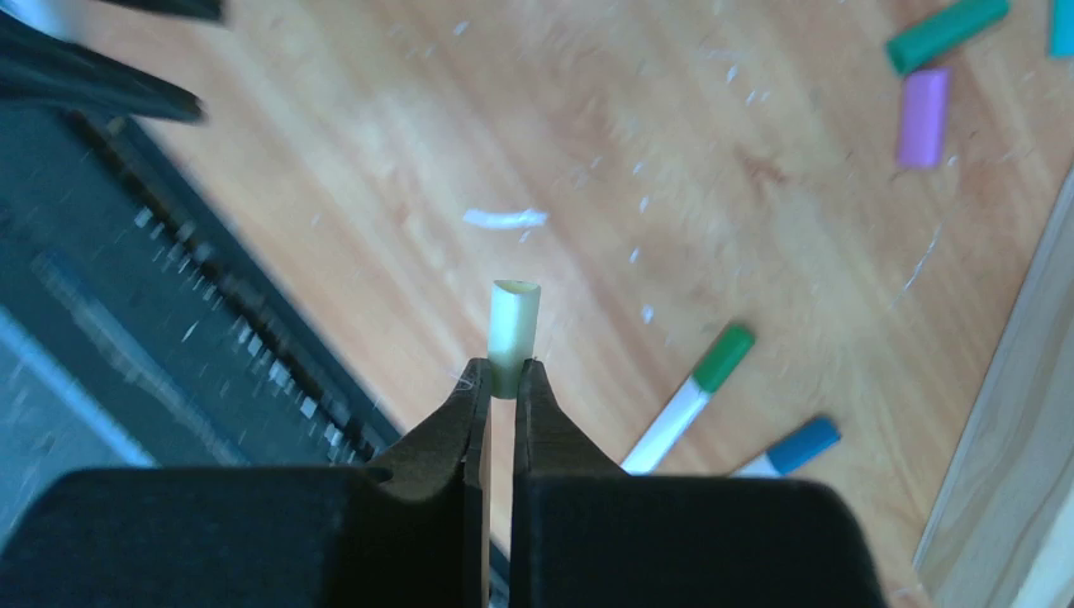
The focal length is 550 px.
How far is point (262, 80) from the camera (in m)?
0.220
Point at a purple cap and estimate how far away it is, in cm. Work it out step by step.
Position in the image: (926, 82)
Edges: (919, 167), (927, 70)
Size in pixels = √((927 − 919)² + (167 − 70)²) = 97 px
Real size ≈ 3.0 cm
Distance from the camera = focal length × real size / size in pixels = 550 × 3.0 / 97 = 17.0 cm
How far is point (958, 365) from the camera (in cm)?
21.4
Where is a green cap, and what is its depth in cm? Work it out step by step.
Position in the image: (736, 341)
Edges: (700, 385), (746, 328)
Size in pixels = √((746 − 700)² + (385 − 328)²) = 73 px
Real size ≈ 3.0 cm
Distance from the camera = focal length × real size / size in pixels = 550 × 3.0 / 73 = 22.6 cm
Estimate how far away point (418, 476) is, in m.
0.072
